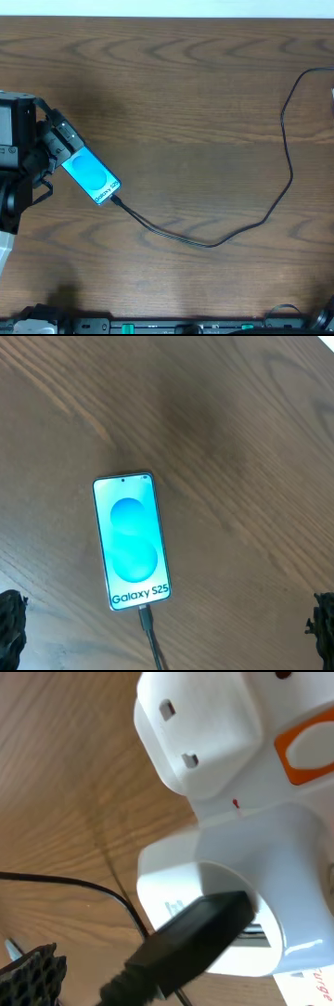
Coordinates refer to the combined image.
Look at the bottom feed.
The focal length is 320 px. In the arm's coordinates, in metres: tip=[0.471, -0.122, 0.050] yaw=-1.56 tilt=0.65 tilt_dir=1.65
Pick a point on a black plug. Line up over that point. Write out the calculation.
Black plug: at (185, 944)
Going straight down, the gripper lands at: (206, 955)
Offset right in the picture ≈ 0.011 m, after correcting for the viewing angle (in raw pixels, the point is left of the landing spot)
Offset up in the picture ≈ 0.029 m
Picture right, in the arm's axes = (cos(yaw), sin(yaw)) = (cos(-1.56), sin(-1.56)) = (0.011, -1.000)
Picture up, in the arm's axes = (-sin(yaw), cos(yaw)) = (1.000, 0.011)
Move = offset right × picture right + offset up × picture up = 0.011 × (0.011, -1.000) + 0.029 × (1.000, 0.011) = (0.029, -0.011) m
Goal = tip + move = (0.471, -0.122) + (0.029, -0.011) = (0.500, -0.133) m
Distance to move = √(0.029² + (-0.011)²) = 0.031 m
Lined up before the move (within 0.02 m)? 0.031 ≥ 0.02, so no
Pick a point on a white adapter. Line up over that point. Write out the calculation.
White adapter: at (284, 895)
Going straight down, the gripper lands at: (206, 955)
Offset right in the picture ≈ 0.021 m
Offset up in the picture ≈ 0.032 m
Picture right, in the arm's axes = (cos(yaw), sin(yaw)) = (cos(-1.56), sin(-1.56)) = (0.011, -1.000)
Picture up, in the arm's axes = (-sin(yaw), cos(yaw)) = (1.000, 0.011)
Move = offset right × picture right + offset up × picture up = 0.021 × (0.011, -1.000) + 0.032 × (1.000, 0.011) = (0.032, -0.021) m
Goal = tip + move = (0.471, -0.122) + (0.032, -0.021) = (0.503, -0.143) m
Distance to move = √(0.032² + (-0.021)²) = 0.038 m
Lined up before the move (within 0.02 m)? 0.038 ≥ 0.02, so no
